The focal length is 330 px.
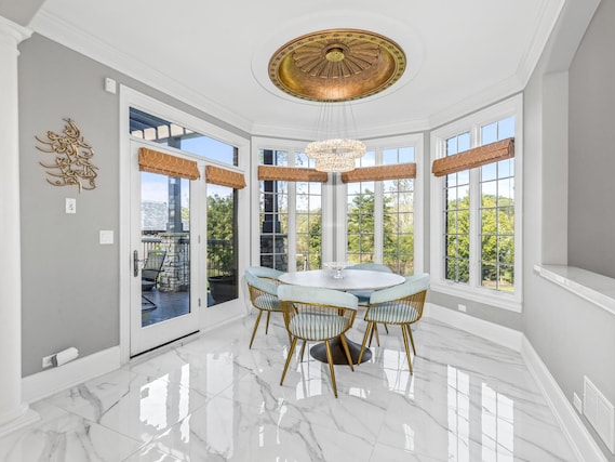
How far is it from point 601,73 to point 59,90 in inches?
154

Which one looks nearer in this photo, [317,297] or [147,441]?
[147,441]

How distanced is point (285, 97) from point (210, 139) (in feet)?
3.47

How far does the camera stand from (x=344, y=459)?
178 centimetres

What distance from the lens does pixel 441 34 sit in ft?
8.62

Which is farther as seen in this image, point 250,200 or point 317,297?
point 250,200

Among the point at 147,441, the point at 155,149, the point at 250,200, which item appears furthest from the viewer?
the point at 250,200

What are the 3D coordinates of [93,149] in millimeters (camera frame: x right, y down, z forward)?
(-1772, -671, 2725)

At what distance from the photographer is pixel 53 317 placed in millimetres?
2462

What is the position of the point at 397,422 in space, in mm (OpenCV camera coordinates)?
(575, 1227, 2103)

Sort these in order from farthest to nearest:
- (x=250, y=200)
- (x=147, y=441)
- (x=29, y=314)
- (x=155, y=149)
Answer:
(x=250, y=200)
(x=155, y=149)
(x=29, y=314)
(x=147, y=441)

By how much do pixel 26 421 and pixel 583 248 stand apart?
4037 millimetres

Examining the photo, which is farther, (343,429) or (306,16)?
(306,16)

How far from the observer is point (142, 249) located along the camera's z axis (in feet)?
10.4

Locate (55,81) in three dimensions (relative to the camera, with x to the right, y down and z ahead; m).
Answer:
(-1.89, -1.12, 2.48)

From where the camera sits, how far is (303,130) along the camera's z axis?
16.3ft

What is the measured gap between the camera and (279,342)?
3.55 m

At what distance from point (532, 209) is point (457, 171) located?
46.4 inches

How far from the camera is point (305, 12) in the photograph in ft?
7.82

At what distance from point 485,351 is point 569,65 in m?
2.61

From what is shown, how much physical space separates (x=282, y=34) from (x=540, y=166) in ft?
7.78

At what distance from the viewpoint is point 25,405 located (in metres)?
2.14

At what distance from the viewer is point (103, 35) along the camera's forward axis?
2.63m
